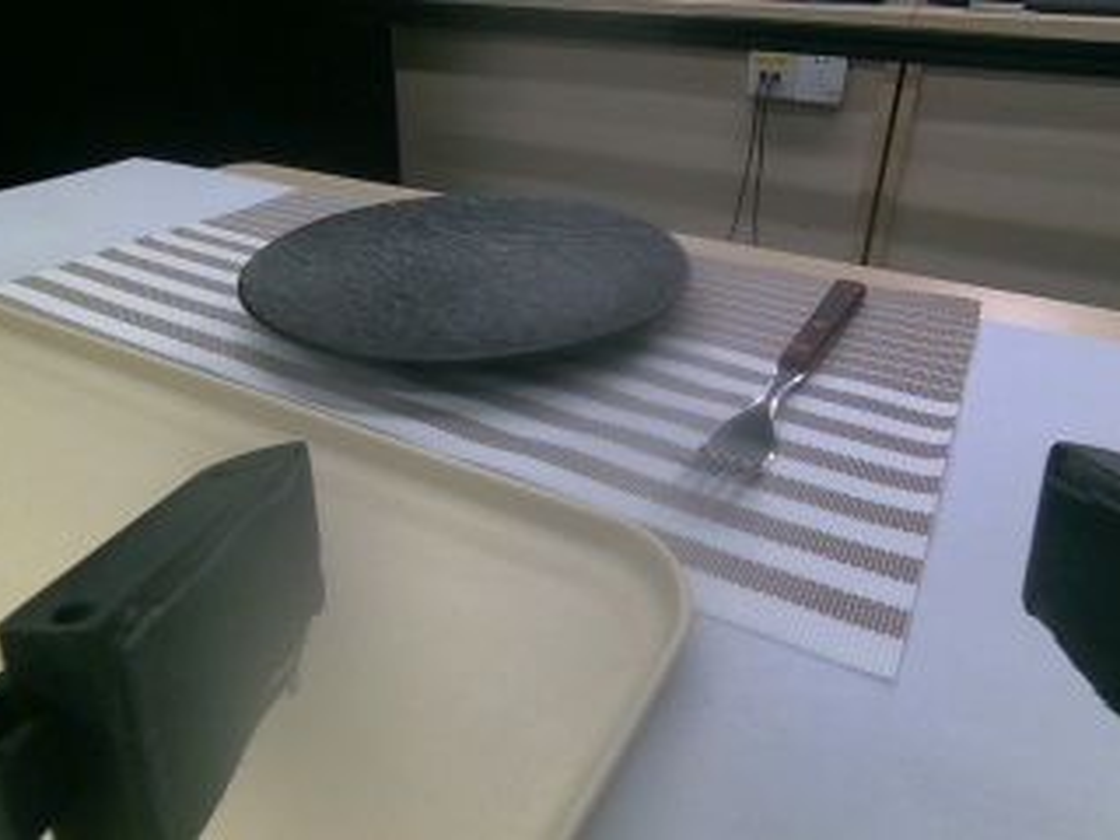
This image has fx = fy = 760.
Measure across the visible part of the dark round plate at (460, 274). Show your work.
Actual size ≈ 19.9 cm
Edges: (239, 281), (687, 281)
Size in the image = 687 - 239 = 448 px
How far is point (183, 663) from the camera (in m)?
0.062
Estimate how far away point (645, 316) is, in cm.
31.1
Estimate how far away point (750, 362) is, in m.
0.328
